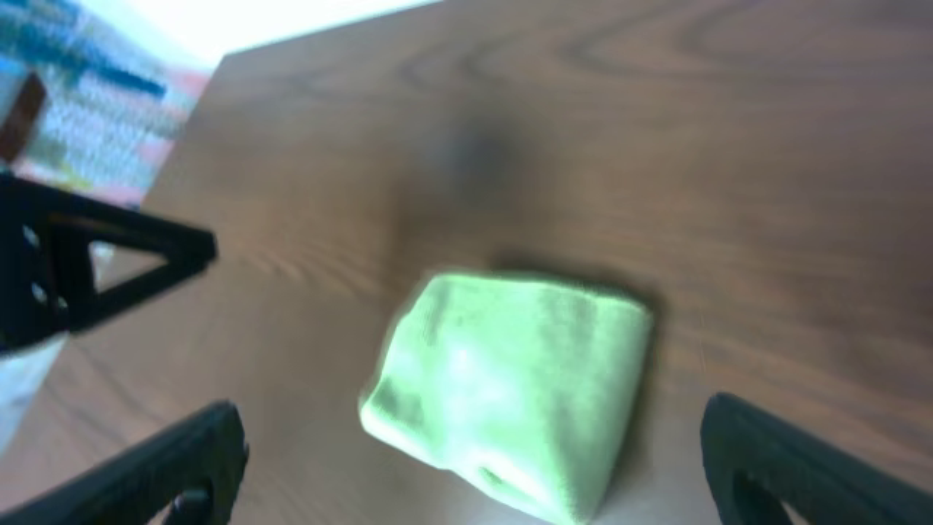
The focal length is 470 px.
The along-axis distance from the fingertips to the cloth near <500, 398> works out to 116 millimetres.
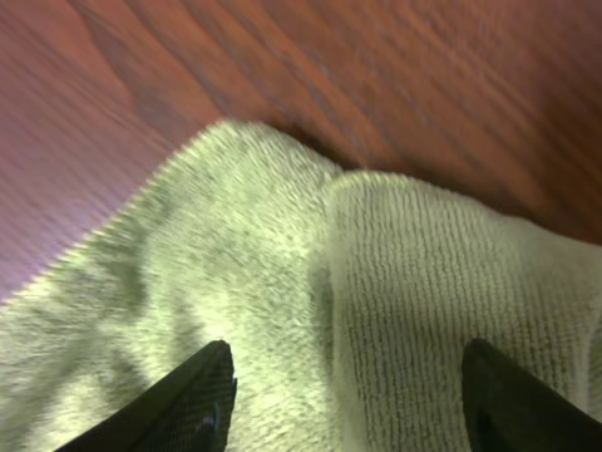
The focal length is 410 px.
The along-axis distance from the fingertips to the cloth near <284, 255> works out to 45 millimetres.
